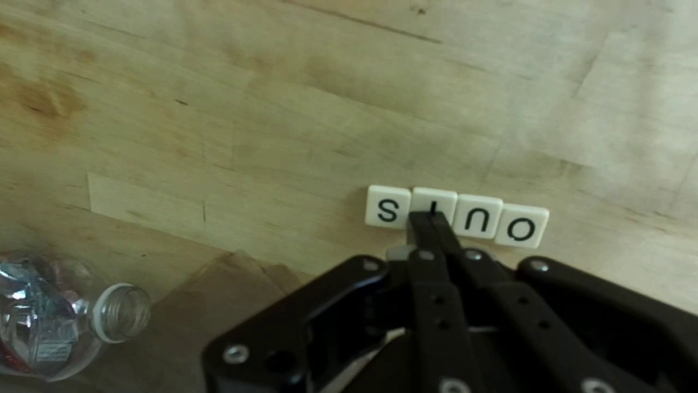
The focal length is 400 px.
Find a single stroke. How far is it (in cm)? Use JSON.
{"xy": [434, 197], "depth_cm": 16.8}
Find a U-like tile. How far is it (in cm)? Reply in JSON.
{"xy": [477, 216], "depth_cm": 16.8}
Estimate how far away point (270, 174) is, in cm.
17.7
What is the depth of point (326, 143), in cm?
16.6
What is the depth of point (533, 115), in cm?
14.9
